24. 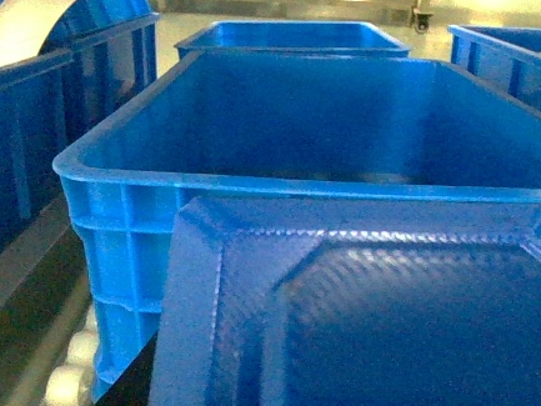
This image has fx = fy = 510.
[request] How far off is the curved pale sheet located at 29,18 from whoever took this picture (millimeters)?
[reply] 553 millimetres
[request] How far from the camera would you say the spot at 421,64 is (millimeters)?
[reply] 608 millimetres
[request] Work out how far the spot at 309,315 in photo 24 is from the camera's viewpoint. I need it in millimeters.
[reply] 70 millimetres
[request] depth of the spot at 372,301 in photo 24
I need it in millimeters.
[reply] 72 millimetres
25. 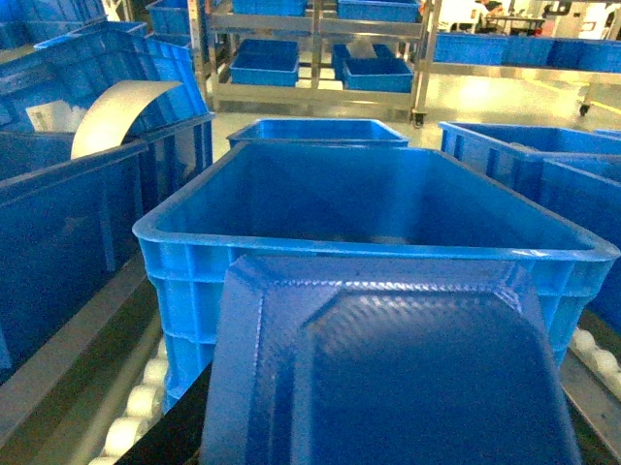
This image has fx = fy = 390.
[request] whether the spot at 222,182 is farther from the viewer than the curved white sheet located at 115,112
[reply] No
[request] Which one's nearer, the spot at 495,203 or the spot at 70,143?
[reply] The spot at 495,203
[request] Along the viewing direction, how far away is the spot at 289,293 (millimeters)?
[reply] 80 millimetres
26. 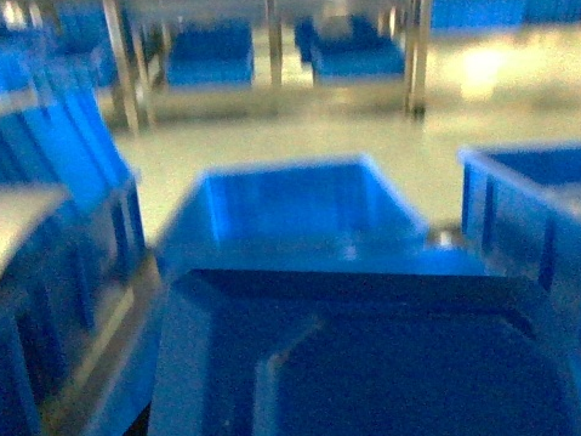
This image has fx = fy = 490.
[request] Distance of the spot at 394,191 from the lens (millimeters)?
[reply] 705 millimetres
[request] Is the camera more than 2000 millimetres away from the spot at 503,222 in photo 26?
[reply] No
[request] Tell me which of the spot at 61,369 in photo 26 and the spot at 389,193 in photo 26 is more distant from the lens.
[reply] The spot at 389,193 in photo 26
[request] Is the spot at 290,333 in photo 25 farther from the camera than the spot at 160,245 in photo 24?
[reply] No
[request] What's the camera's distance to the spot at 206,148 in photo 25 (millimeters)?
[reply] 967 millimetres
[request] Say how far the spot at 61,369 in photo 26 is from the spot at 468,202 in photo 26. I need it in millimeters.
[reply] 723 millimetres
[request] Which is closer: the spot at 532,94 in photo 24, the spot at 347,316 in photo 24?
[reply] The spot at 347,316 in photo 24
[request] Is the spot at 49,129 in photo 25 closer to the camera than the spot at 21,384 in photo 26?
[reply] No
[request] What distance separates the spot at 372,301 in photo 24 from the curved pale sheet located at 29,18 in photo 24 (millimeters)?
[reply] 596 millimetres
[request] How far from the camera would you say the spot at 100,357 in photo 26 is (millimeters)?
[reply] 595 millimetres
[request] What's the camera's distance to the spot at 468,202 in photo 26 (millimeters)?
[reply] 911 millimetres
